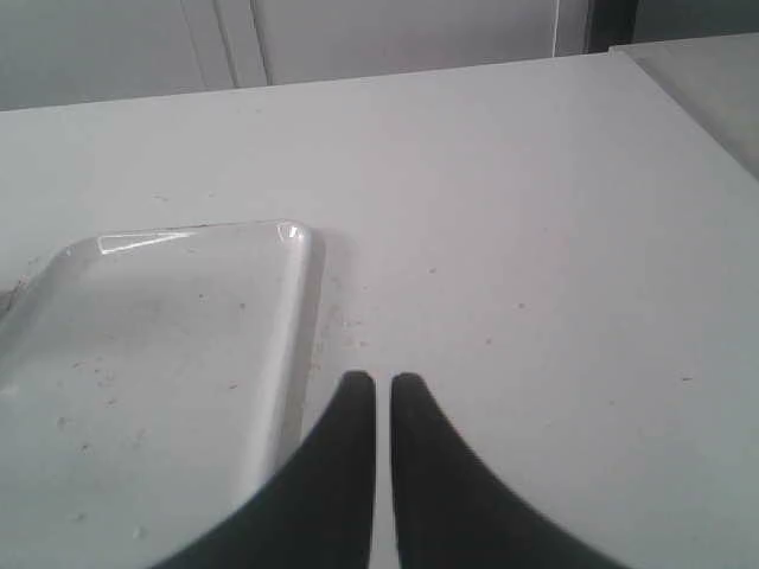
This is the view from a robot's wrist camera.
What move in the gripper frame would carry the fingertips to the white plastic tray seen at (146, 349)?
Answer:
14.3 cm to the left, then 11.1 cm down, then 22.7 cm forward
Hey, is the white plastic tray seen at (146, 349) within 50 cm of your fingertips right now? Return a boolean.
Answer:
true
